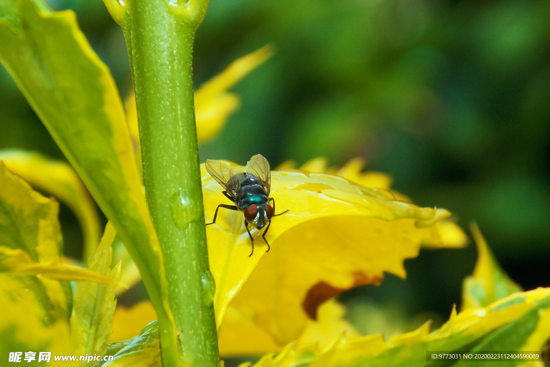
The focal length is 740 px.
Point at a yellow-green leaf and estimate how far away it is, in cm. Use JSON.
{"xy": [310, 248], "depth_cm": 7.1}
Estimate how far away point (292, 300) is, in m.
0.073
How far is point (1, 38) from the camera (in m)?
0.051
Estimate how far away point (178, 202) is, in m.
0.057
